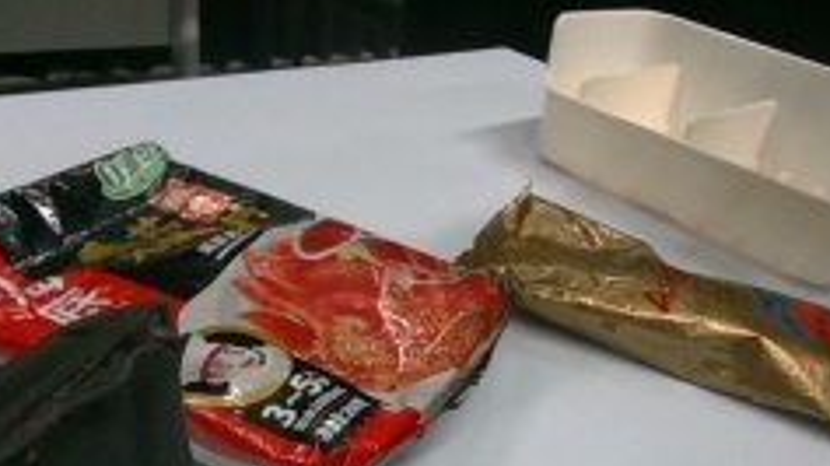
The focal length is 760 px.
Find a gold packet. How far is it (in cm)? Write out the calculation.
Position in the image: (691, 320)
Edge pixels: (666, 371), (701, 275)
Size in the image = √((701 - 666)² + (371 - 275)²) = 102 px
Real size ≈ 4.6 cm
Distance from the camera = focal length · real size / size in the image = 760 · 4.6 / 102 = 34.3 cm
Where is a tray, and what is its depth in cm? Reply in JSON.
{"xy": [761, 148], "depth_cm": 52.7}
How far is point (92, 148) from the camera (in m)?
0.41
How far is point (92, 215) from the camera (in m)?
0.31
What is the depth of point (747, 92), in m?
0.53
